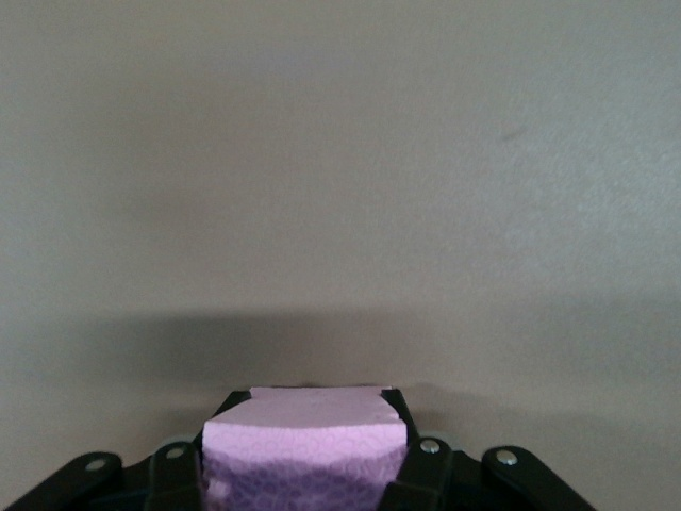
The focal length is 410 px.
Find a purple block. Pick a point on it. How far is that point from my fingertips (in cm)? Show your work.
Where the fingertips would meet: pixel (316, 407), depth ≈ 16.4 cm
Purple block: pixel (294, 449), depth ≈ 10.8 cm
Forward = object depth - fingertip depth = 10.8 - 16.4 = -5.6 cm
Right of the fingertips ≈ -0.2 cm
Down from the fingertips ≈ -0.9 cm
Distance = √(forward² + right² + down²) = √((-5.6)² + (-0.2)² + (-0.9)²) = 5.7 cm
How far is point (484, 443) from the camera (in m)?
0.165
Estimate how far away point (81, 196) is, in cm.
20.3
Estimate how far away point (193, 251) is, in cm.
19.1
